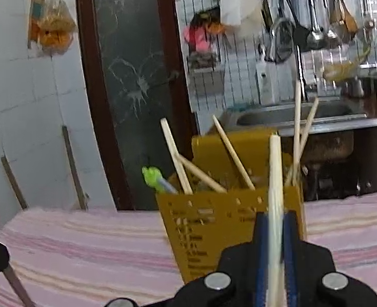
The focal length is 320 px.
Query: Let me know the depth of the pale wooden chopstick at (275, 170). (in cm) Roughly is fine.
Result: approx. 14cm
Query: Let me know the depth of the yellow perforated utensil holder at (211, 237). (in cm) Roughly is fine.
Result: approx. 33cm
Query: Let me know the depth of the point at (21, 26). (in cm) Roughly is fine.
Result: approx. 155cm
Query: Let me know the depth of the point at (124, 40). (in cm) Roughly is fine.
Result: approx. 169cm
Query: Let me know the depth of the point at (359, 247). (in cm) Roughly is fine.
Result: approx. 34cm
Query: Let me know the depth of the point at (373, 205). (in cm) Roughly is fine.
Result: approx. 41cm
